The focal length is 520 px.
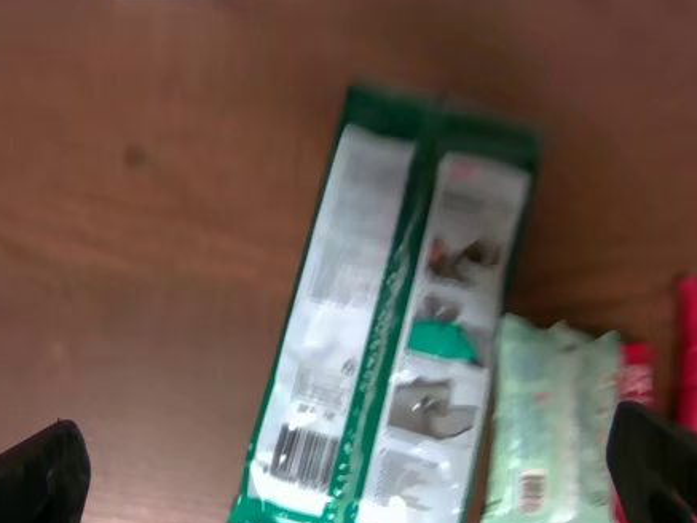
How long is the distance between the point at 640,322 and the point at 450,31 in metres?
0.253

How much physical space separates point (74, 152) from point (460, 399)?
29.4cm

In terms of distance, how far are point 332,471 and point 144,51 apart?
305 mm

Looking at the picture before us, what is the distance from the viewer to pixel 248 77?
1.187 ft

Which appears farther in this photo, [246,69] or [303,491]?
[246,69]

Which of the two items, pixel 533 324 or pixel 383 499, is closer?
pixel 383 499

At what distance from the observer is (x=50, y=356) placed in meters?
0.311

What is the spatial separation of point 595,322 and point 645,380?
4.8 cm

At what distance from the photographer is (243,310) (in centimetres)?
33.2

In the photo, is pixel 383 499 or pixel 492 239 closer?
pixel 383 499

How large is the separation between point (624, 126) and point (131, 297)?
1.230ft

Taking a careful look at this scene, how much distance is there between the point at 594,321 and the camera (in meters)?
0.363

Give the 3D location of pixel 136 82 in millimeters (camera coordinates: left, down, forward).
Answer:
(145, -123, 350)

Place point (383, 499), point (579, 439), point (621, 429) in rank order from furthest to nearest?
point (579, 439)
point (383, 499)
point (621, 429)

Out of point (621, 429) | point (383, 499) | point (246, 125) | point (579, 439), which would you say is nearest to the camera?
point (621, 429)

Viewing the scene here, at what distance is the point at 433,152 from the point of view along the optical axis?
13.88 inches

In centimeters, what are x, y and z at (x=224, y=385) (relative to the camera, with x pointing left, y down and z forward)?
(7.8, 7.8, 32.2)

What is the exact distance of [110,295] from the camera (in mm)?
323

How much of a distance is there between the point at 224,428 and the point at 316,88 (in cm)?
23.8

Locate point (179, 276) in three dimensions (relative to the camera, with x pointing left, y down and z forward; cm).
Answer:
(10.9, 1.0, 33.0)

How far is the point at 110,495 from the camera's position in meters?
0.302

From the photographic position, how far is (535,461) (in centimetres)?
31.8

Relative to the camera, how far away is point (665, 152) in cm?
39.7
